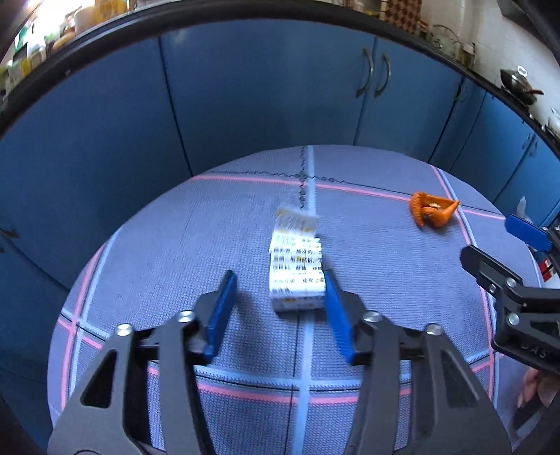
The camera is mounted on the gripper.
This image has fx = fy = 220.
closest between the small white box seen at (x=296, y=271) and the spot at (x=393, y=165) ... the small white box seen at (x=296, y=271)
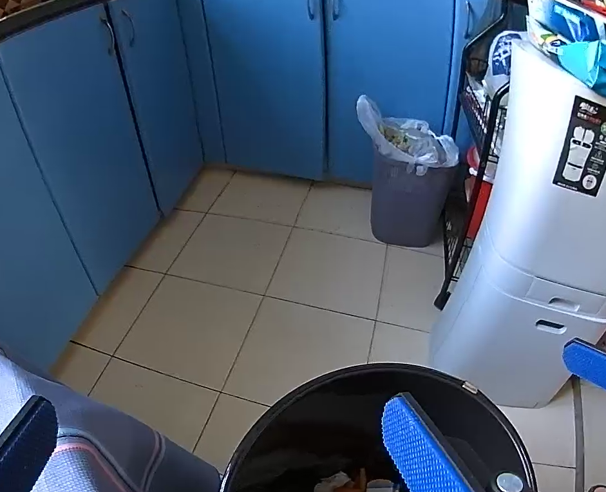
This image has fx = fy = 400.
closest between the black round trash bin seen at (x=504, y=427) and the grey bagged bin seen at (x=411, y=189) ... the black round trash bin
